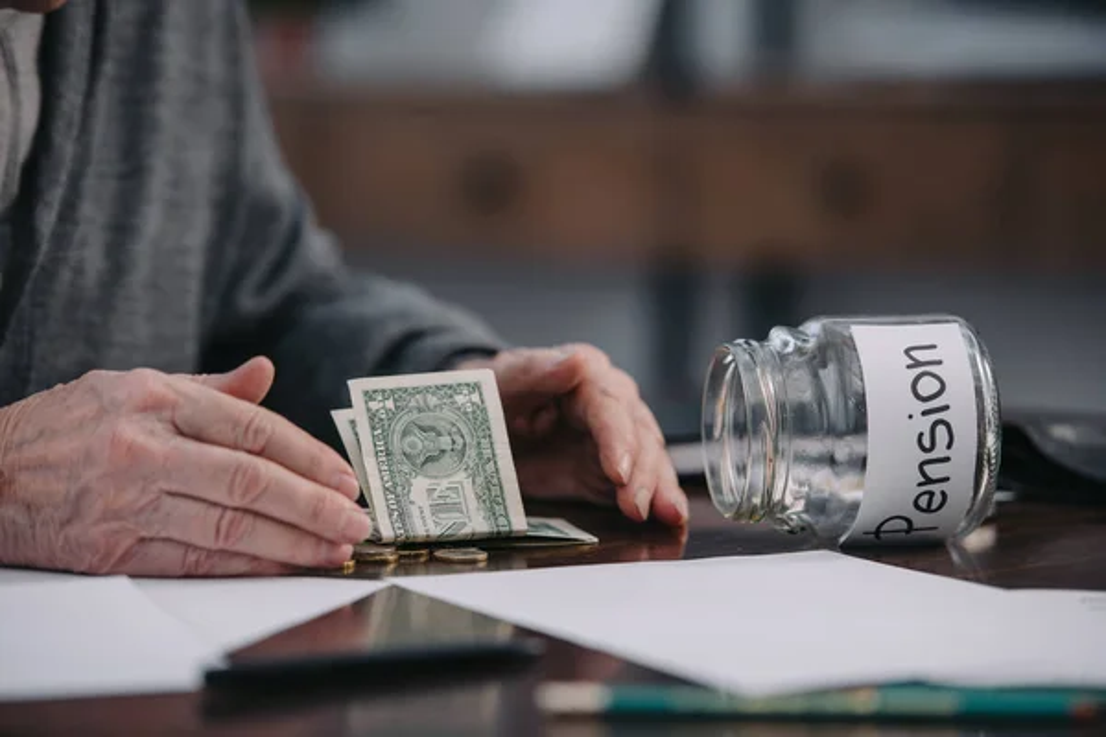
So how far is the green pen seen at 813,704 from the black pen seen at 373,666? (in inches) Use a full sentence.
The direct distance between the green pen seen at 813,704 and the black pen seen at 373,666 works out to 5.0 in.

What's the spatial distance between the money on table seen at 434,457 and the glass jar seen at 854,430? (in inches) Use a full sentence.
The segment joining the money on table seen at 434,457 and the glass jar seen at 854,430 has a length of 6.2 in.

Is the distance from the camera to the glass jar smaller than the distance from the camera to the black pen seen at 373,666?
no

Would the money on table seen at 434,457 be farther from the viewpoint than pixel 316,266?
no

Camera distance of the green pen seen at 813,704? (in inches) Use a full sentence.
The green pen seen at 813,704 is at a depth of 26.9 in.

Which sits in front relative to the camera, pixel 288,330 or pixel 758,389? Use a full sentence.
Looking at pixel 288,330 and pixel 758,389, the camera sits closer to pixel 758,389.

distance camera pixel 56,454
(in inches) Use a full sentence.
Seen from the camera, pixel 56,454 lies at a depth of 33.2 in.

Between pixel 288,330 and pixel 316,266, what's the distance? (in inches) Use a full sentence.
As the crow flies, pixel 288,330 to pixel 316,266 is 1.8 in.

